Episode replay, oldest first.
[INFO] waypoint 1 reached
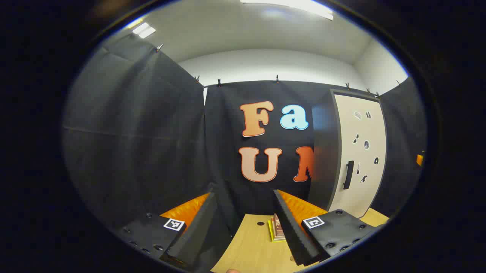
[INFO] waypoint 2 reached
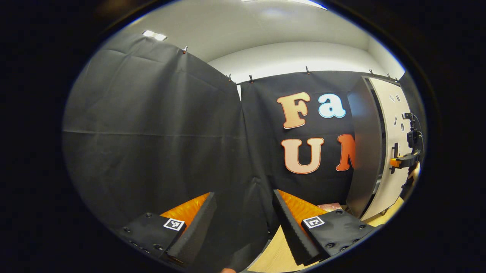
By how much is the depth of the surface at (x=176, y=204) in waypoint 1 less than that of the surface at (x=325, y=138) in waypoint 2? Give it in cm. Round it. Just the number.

21

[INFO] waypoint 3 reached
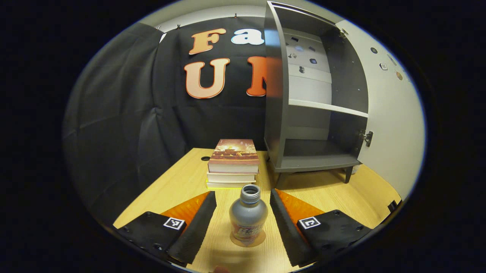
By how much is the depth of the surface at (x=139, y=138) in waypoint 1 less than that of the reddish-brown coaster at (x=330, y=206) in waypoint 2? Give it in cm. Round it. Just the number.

11

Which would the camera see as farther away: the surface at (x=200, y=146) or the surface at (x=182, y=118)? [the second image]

surface at (x=200, y=146)

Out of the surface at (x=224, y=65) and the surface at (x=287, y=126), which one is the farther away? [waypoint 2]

surface at (x=224, y=65)

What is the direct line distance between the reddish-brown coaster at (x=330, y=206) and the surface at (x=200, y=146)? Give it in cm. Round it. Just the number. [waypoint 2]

94

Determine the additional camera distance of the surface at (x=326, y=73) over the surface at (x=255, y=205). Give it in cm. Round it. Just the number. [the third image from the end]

24

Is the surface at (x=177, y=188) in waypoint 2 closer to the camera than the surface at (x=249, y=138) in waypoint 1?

yes

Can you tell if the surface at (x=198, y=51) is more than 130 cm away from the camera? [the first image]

yes

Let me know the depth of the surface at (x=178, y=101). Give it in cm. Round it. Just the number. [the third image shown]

77

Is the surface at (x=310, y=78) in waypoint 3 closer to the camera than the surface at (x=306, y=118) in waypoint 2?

yes

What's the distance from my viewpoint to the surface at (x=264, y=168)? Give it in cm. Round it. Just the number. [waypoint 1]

95

